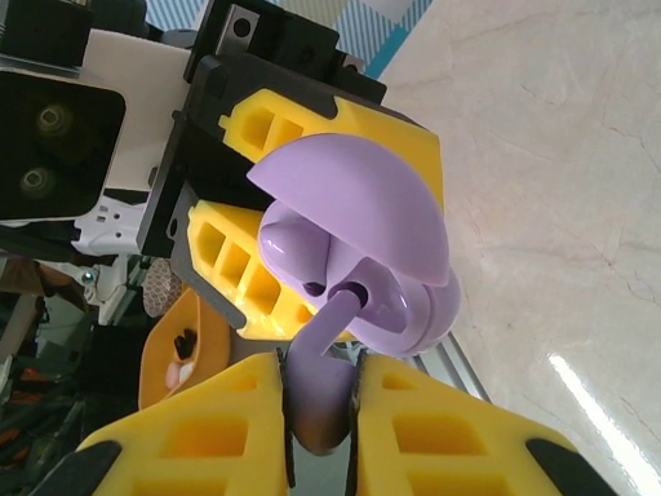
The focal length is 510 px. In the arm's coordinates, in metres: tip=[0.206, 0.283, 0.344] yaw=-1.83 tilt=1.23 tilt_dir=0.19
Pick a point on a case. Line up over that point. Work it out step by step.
Case: at (409, 309)
Spot straight below the gripper: right of the picture
Error right in the picture ~ 0.012 m, after correcting for the viewing angle (in raw pixels, the point is left of the landing spot)
Error up in the picture ~ 0.014 m
Picture right, in the arm's axes = (cos(yaw), sin(yaw)) = (cos(-1.83), sin(-1.83)) = (-0.256, -0.967)
Picture up, in the arm's axes = (-sin(yaw), cos(yaw)) = (0.967, -0.256)
Move = error right * picture right + error up * picture up = 0.012 * (-0.256, -0.967) + 0.014 * (0.967, -0.256) = (0.010, -0.015) m
Goal = tip + move = (0.206, 0.283) + (0.010, -0.015) = (0.216, 0.268) m
Length of the move = sqrt(0.010**2 + (-0.015)**2) = 0.018 m
Already lined up (within 0.02 m)? 0.018 < 0.02, so yes
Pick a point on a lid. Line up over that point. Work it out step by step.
Lid: at (358, 199)
Spot straight below the gripper: right of the picture
Error right in the picture ~ 0.020 m, after correcting for the viewing angle (in raw pixels, the point is left of the landing spot)
Error up in the picture ~ 0.027 m
Picture right, in the arm's axes = (cos(yaw), sin(yaw)) = (cos(-1.83), sin(-1.83)) = (-0.256, -0.967)
Picture up, in the arm's axes = (-sin(yaw), cos(yaw)) = (0.967, -0.256)
Move = error right * picture right + error up * picture up = 0.020 * (-0.256, -0.967) + 0.027 * (0.967, -0.256) = (0.021, -0.026) m
Goal = tip + move = (0.206, 0.283) + (0.021, -0.026) = (0.227, 0.257) m
Length of the move = sqrt(0.021**2 + (-0.026)**2) = 0.033 m
Already lined up (within 0.02 m)? 0.033 >= 0.02, so no
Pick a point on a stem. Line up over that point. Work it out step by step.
Stem: at (338, 322)
Spot straight below the gripper: right of the picture
Error right in the picture ~ 0.003 m
Error up in the picture ~ 0.011 m
Picture right, in the arm's axes = (cos(yaw), sin(yaw)) = (cos(-1.83), sin(-1.83)) = (-0.256, -0.967)
Picture up, in the arm's axes = (-sin(yaw), cos(yaw)) = (0.967, -0.256)
Move = error right * picture right + error up * picture up = 0.003 * (-0.256, -0.967) + 0.011 * (0.967, -0.256) = (0.010, -0.006) m
Goal = tip + move = (0.206, 0.283) + (0.010, -0.006) = (0.216, 0.277) m
Length of the move = sqrt(0.010**2 + (-0.006)**2) = 0.012 m
Already lined up (within 0.02 m)? 0.012 < 0.02, so yes
